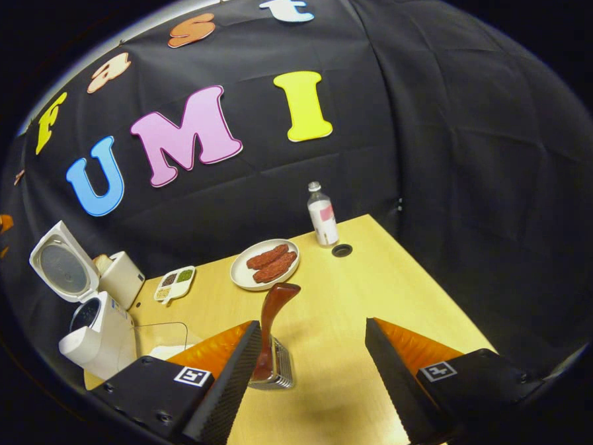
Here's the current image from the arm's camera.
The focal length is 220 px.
Between the spot at pixel (323, 348) and the bench located at (362, 298), the one that comes first in depth is the spot at pixel (323, 348).
Measured point to point, the bottle located at (322, 215) and the divided dish located at (174, 282) are 53.4 cm apart.
In this photo, of the chopstick holder located at (276, 371) and the divided dish located at (174, 282), the more distant one is the divided dish.
The depth at the bottle located at (322, 215) is 52.5 cm.
The depth gap between the spot at pixel (343, 272) and the farther spot at pixel (370, 166) is 30.4 cm.
The camera is separated from the spot at pixel (408, 169) by 74.8 cm.
